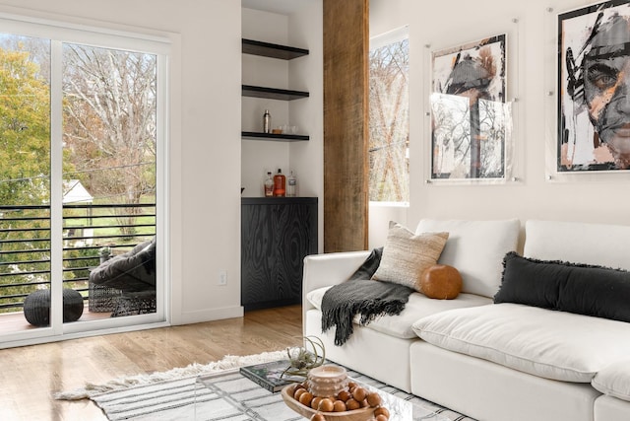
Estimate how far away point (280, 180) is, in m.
5.46
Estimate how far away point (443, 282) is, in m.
3.27
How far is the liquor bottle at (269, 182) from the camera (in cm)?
543.4
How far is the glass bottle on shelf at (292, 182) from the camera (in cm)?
555.1
